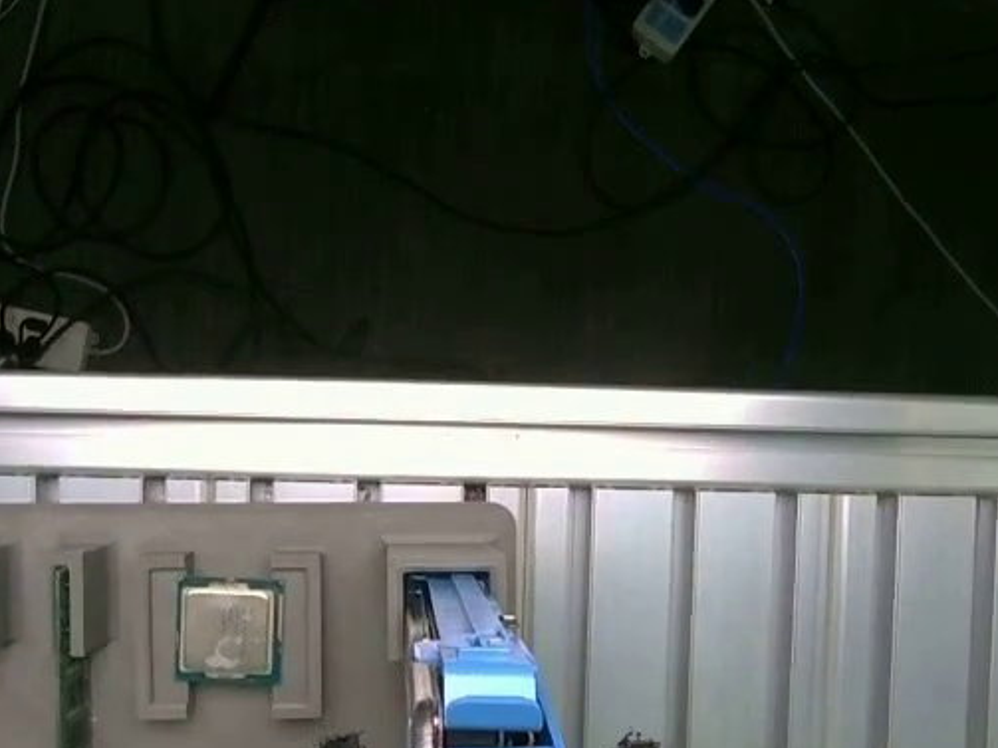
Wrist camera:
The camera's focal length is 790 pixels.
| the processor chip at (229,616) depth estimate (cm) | 27.0 |
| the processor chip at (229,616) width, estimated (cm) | 3.4 |
